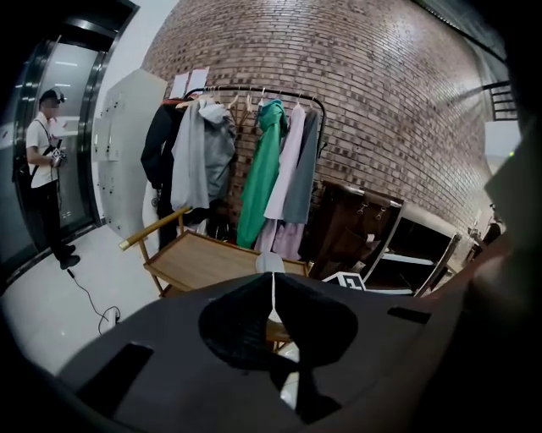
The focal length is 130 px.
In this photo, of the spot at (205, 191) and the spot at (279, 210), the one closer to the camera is the spot at (279, 210).
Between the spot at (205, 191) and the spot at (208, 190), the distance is 13 centimetres.
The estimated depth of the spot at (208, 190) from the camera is 86 centimetres.
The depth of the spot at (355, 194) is 49 centimetres.
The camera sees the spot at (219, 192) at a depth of 94 centimetres.
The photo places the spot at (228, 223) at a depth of 110 centimetres.
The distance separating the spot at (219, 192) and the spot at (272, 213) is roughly 58 centimetres.
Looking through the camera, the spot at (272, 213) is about 56 centimetres away.
